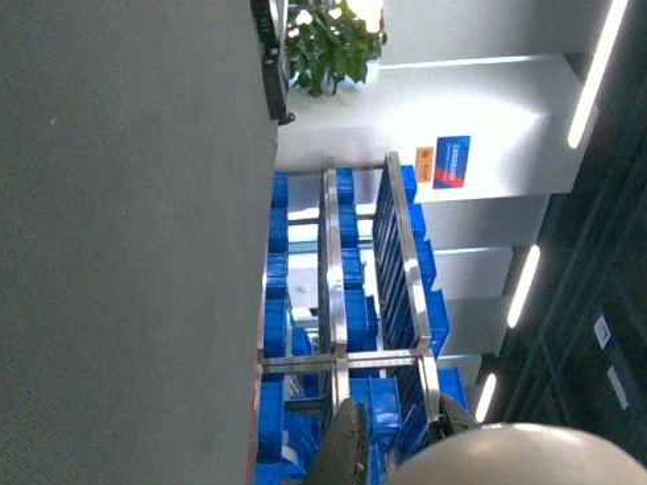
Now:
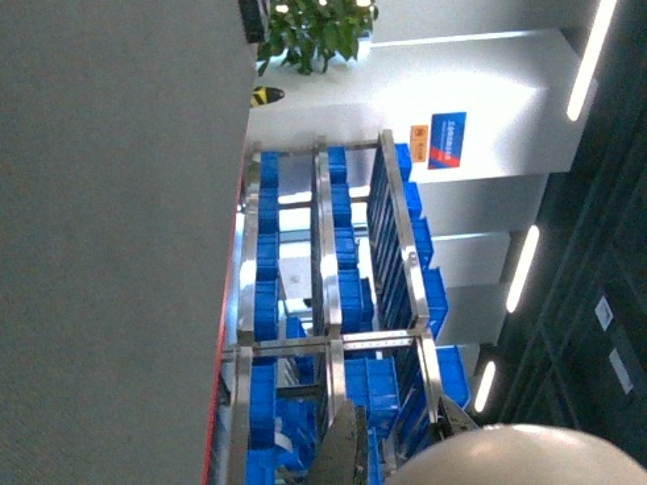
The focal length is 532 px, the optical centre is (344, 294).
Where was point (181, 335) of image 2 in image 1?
[230, 409]
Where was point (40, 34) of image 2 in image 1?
[158, 236]
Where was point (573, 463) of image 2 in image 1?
on the gripper
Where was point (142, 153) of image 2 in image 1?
[207, 276]
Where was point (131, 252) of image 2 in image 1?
[203, 361]
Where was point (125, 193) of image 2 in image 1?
[199, 316]
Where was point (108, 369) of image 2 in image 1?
[193, 457]
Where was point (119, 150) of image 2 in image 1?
[195, 286]
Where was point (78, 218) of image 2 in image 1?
[177, 354]
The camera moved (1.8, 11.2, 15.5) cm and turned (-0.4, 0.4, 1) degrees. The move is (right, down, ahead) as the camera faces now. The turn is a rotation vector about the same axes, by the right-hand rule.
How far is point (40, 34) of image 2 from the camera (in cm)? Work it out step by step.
In image 1: (158, 236)
Lens distortion: small
With the camera's turn undone = (158, 236) rotated by (0.4, -0.4, -1) degrees = (153, 235)
Shift in y = 235 - 34 = 201 px
Pixels from centre = 235 - 294 = -59 px
Depth = (focal length * move down - pixels from centre * move ahead) / shift = (532 * 11.2 - (-59) * 15.5) / 201 = (5958.4 - (-914.5)) / 201 = 6872.9 / 201 = 34.2 cm
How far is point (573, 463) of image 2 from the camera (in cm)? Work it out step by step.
In image 1: it moves with the camera, so can't triangulate
Depth ≈ 7.6 cm
